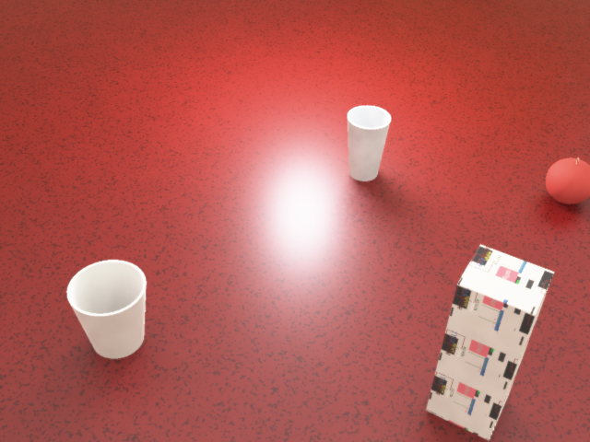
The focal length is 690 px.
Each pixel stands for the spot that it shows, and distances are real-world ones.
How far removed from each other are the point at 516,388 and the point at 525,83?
0.770 meters

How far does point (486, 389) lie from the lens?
73.5 centimetres

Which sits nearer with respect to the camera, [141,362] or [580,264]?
[141,362]

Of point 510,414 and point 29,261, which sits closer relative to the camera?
point 510,414

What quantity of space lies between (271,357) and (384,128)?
41.5cm

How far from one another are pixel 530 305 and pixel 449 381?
0.505ft

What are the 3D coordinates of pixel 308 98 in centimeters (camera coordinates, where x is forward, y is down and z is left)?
(134.0, -23.6, -2.6)

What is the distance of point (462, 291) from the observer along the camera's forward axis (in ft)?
2.210

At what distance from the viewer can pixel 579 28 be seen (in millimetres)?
1606

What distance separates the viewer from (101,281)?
0.863 m

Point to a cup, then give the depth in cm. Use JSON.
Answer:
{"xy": [366, 141], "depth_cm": 108.3}

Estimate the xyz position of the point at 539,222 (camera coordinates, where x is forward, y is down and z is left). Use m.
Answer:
(1.073, 0.002, -0.379)

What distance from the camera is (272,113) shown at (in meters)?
1.296

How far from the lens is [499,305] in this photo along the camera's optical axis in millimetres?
659

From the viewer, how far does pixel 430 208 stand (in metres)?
1.093

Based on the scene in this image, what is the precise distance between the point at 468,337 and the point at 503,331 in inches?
1.62

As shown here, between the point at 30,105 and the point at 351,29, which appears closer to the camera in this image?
the point at 30,105

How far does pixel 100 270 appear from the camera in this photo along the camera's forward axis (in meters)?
0.855
